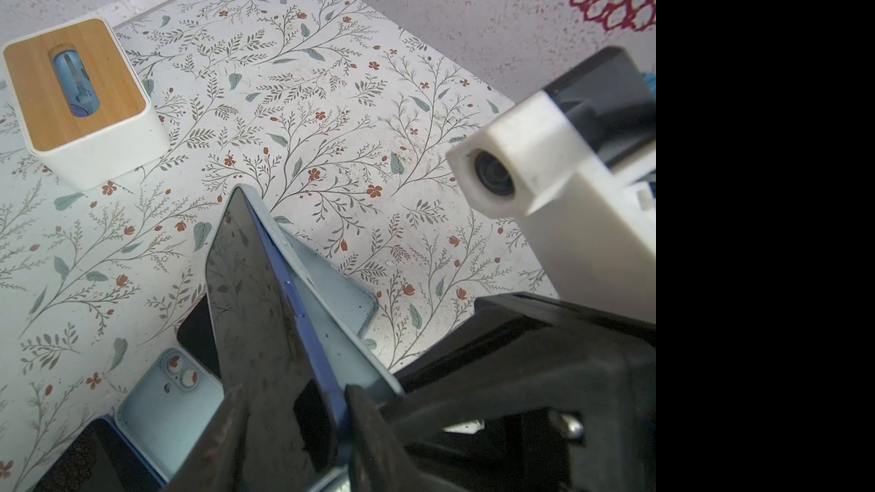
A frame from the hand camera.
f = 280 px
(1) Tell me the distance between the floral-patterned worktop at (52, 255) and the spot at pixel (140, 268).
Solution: About 9.5 cm.
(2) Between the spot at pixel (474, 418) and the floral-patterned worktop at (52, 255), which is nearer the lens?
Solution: The spot at pixel (474, 418).
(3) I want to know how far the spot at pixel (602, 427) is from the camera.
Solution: About 8.6 cm.
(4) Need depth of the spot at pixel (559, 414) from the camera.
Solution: About 9.1 cm.
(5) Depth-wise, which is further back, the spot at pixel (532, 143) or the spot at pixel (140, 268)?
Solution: The spot at pixel (140, 268).
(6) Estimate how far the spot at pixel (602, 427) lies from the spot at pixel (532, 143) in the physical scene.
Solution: About 7.7 cm.
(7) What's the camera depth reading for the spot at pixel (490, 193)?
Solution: About 11.5 cm.
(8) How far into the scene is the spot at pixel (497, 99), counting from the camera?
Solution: About 43.3 cm.
